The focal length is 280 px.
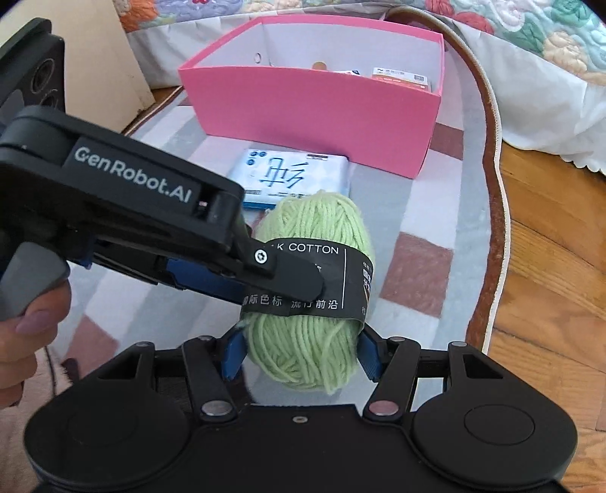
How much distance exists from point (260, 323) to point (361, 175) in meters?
0.216

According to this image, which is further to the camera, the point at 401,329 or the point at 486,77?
the point at 486,77

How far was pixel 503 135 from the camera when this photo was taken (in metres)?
0.297

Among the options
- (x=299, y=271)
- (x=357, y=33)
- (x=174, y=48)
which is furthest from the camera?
(x=174, y=48)

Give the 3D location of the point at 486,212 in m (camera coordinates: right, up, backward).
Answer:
(0.198, 0.055, -0.251)

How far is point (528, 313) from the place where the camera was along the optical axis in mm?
205

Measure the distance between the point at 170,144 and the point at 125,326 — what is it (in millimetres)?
253

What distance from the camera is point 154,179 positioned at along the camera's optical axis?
0.197 feet

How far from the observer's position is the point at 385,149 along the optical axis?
0.254m

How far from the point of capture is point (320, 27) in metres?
0.305

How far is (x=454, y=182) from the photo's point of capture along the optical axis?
0.271 m

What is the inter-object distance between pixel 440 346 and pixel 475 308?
50mm

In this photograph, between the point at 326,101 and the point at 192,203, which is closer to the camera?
the point at 192,203

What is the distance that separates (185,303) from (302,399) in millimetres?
131

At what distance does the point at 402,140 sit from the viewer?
0.767 feet

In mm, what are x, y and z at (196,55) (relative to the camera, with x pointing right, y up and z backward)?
(-126, 253, -256)

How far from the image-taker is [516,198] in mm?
262

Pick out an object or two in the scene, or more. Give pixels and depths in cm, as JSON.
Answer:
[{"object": "green yarn ball", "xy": [303, 334], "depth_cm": 11.5}, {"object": "wet wipes pack", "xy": [292, 176], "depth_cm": 26.5}, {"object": "pink box", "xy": [314, 118], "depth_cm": 25.2}]
